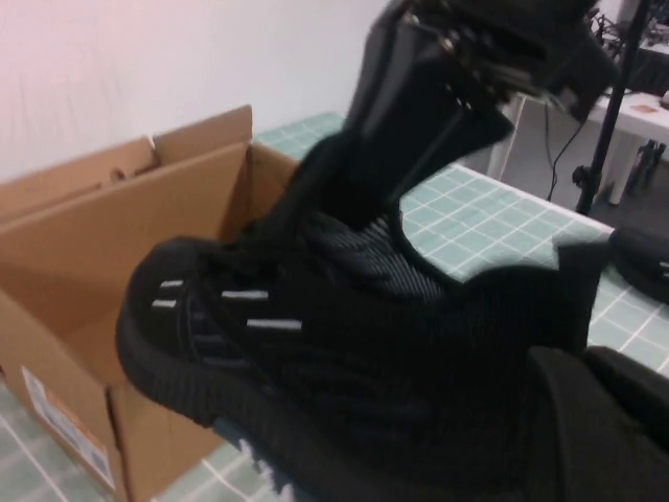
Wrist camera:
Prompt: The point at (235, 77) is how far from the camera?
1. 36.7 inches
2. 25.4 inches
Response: 1

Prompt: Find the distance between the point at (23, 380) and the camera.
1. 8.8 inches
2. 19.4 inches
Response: 2

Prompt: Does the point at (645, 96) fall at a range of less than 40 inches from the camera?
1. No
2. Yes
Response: 1

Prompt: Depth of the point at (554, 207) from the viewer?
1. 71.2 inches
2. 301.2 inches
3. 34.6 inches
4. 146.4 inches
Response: 3

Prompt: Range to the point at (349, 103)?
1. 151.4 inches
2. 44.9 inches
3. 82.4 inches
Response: 2

